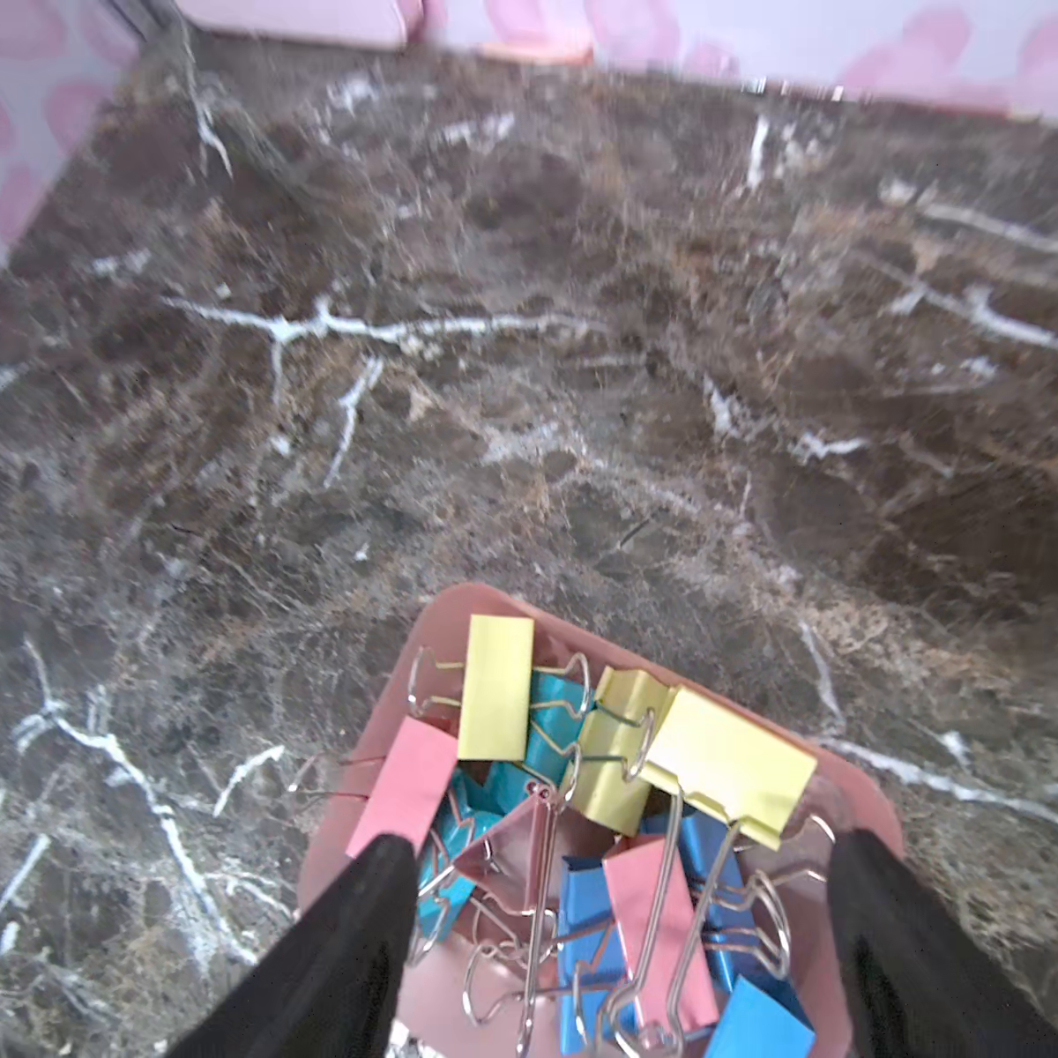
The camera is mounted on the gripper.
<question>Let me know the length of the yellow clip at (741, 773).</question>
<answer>5.2 centimeters</answer>
